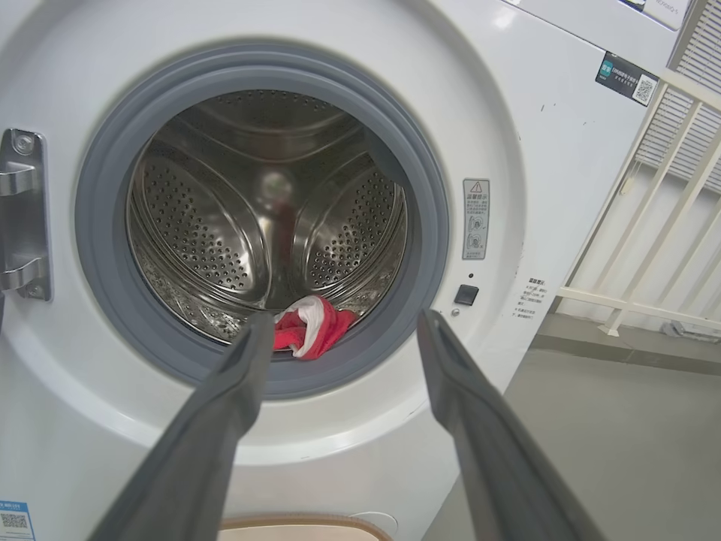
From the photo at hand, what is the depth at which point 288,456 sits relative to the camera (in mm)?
418

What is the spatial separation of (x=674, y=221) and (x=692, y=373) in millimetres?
758

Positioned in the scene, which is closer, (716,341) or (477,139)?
(477,139)

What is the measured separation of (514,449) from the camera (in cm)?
6.3

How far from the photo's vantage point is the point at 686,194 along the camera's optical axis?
1380 mm

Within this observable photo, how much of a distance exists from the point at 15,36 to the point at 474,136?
34.8 centimetres

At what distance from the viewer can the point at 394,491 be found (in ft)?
1.567

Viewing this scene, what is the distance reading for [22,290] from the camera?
11.66 inches

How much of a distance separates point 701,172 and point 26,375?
1.912 metres

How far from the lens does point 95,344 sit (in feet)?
1.094

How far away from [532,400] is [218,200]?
1065mm

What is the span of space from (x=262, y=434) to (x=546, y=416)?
96.7 centimetres

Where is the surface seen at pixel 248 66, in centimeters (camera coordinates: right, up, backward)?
(-8.5, 15.4, -27.8)

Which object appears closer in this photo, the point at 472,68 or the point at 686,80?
the point at 472,68

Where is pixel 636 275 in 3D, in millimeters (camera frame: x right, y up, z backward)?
(1121, -21, -1507)

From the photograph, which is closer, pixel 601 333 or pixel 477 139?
pixel 477 139

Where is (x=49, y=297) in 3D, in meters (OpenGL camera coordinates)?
(-0.276, -0.024, -0.304)

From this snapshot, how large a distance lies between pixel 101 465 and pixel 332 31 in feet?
1.562

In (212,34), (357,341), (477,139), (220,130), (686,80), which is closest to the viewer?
(212,34)

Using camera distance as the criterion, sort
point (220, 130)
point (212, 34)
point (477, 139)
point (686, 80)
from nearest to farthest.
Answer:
1. point (212, 34)
2. point (477, 139)
3. point (220, 130)
4. point (686, 80)

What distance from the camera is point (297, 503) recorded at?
44.6 centimetres

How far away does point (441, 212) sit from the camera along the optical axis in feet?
1.164

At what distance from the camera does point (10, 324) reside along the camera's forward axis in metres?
0.300
